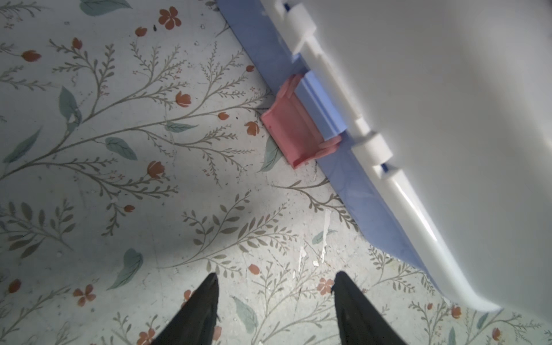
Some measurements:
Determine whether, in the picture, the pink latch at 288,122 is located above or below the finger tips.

Above

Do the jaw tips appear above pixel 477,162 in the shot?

No

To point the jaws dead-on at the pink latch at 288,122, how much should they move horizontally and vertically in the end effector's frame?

Right: 1.0 cm and up: 5.5 cm

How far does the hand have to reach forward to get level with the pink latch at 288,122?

7.7 cm

